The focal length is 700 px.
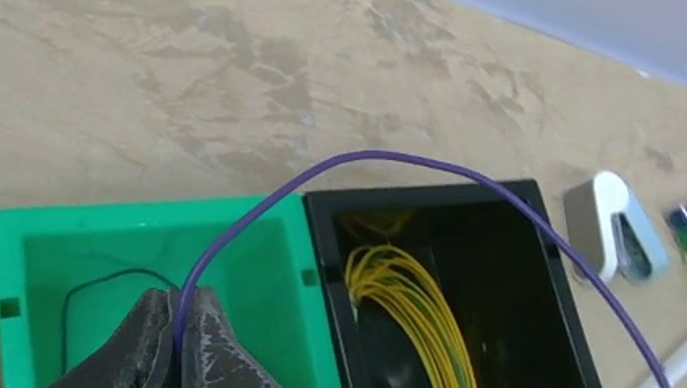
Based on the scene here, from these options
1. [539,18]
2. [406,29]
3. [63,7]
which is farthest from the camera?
[539,18]

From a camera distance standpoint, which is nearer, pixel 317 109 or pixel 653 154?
pixel 317 109

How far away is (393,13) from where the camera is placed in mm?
451

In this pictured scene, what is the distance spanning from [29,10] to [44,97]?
0.052 metres

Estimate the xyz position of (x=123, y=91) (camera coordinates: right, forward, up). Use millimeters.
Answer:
(-114, 348, 53)

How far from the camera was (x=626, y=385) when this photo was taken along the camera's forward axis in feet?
1.401

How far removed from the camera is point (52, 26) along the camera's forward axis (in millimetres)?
342

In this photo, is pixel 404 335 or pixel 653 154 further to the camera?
pixel 653 154

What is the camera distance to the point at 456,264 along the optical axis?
38.1cm

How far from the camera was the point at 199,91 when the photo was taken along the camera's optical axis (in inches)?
14.50

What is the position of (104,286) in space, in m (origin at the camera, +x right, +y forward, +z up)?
(-0.108, 0.302, -0.042)

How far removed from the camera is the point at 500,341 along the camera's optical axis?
14.03 inches

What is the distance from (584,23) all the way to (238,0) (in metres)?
0.252

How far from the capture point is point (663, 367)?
17.20 inches

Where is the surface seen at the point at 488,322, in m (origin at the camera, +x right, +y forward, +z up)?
(0.070, 0.361, -0.063)

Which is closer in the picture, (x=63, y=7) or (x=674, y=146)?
(x=63, y=7)

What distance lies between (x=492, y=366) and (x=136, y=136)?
0.211 m

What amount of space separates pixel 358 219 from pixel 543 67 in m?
0.247

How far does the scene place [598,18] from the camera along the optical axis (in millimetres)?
509

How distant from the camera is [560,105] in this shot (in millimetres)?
487

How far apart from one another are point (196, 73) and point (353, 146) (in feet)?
0.320

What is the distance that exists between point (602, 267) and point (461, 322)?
96 mm

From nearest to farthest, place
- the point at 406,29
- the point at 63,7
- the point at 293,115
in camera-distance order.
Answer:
the point at 63,7 < the point at 293,115 < the point at 406,29
